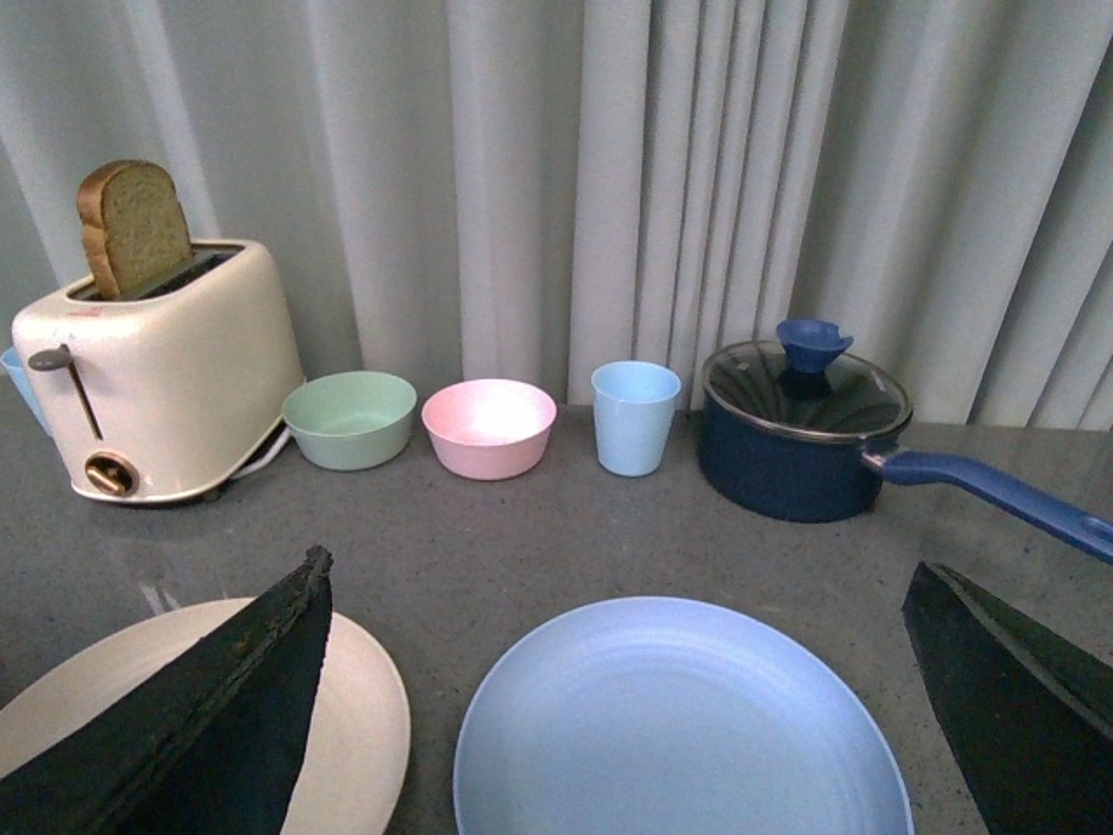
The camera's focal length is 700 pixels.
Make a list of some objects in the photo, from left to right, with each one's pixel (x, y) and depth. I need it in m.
1. bread slice: [134, 227]; 0.536 m
2. cream toaster: [162, 392]; 0.497 m
3. beige plate: [350, 780]; 0.348 m
4. green bowl: [359, 420]; 0.663 m
5. pink bowl: [477, 428]; 0.649 m
6. gray curtain: [546, 193]; 0.626 m
7. light blue cup: [633, 402]; 0.556 m
8. light blue plate: [640, 715]; 0.393 m
9. dark blue saucepan: [797, 427]; 0.513 m

